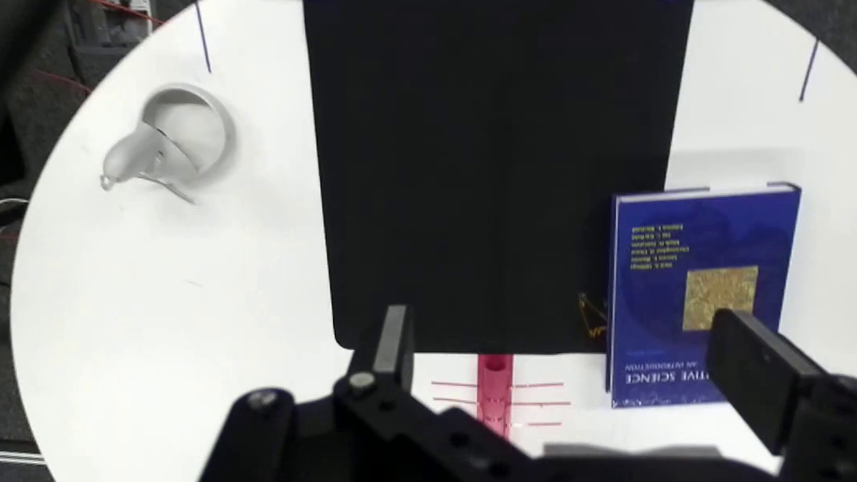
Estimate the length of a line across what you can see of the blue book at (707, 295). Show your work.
Actual size ≈ 18.5 cm
Edges: (610, 293), (782, 297)
Apparent size = sqrt((782 - 610)^2 + (297 - 293)^2) = 172 px
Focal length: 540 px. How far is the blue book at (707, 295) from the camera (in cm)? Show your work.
Depth = focal length * actual size / apparent size = 540 * 18.5 / 172 = 58.1 cm
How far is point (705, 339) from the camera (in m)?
0.608
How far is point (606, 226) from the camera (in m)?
0.599
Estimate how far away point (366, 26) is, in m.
0.530
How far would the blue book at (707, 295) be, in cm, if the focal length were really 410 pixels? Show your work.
Depth = focal length * actual size / apparent size = 410 * 18.5 / 172 = 44.1 cm
